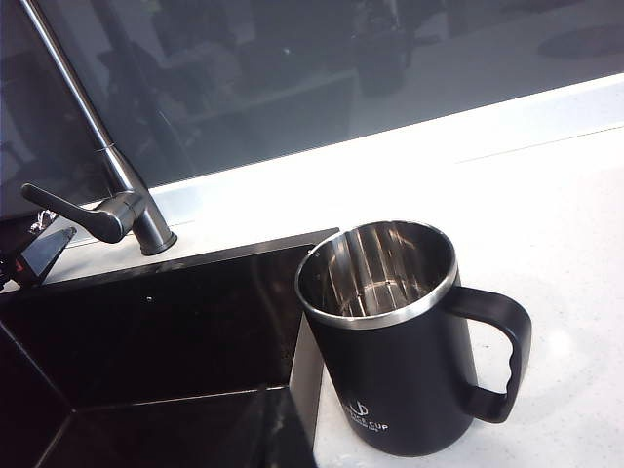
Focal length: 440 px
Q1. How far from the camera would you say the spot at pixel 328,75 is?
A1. 530 millimeters

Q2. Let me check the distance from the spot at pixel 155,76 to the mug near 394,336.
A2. 485 millimeters

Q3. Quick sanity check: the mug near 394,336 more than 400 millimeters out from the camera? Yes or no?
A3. no

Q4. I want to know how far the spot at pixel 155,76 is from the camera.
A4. 550 millimeters

